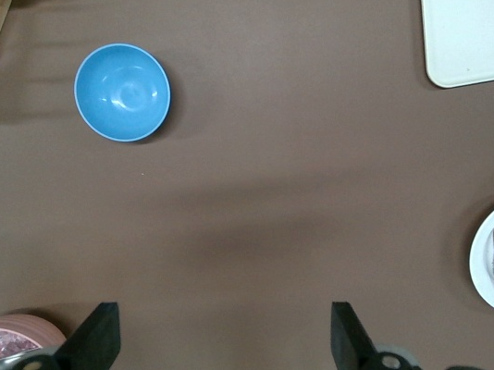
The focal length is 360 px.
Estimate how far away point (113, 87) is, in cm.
53.8
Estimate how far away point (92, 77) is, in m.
0.518
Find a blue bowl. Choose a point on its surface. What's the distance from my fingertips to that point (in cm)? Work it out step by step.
Where the fingertips would meet: at (226, 309), depth ≈ 16.4 cm
Blue bowl: at (121, 87), depth ≈ 54.0 cm
Ahead = object depth - fingertip depth = 54.0 - 16.4 = 37.6 cm
Right of the fingertips ≈ -18.2 cm
Down from the fingertips ≈ -19.4 cm
Distance = sqrt(ahead^2 + right^2 + down^2) = sqrt(37.6^2 + (-18.2)^2 + (-19.4)^2) = 46.1 cm
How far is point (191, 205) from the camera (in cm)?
58.2
